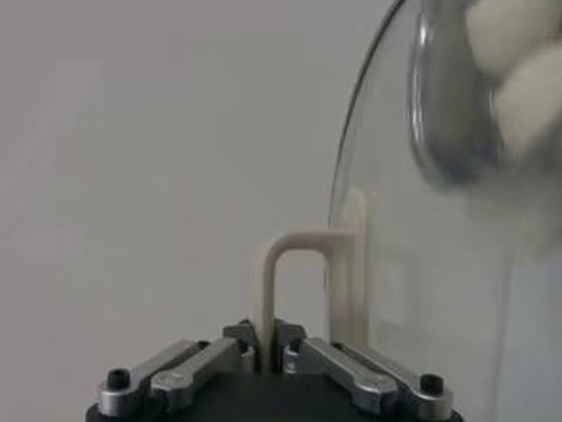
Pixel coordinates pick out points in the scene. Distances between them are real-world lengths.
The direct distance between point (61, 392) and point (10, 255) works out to eighteen centimetres.
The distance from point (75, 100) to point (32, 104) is six centimetres.
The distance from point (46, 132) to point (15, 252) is sixteen centimetres.
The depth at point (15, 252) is fifty-seven centimetres.
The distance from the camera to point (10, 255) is fifty-seven centimetres.
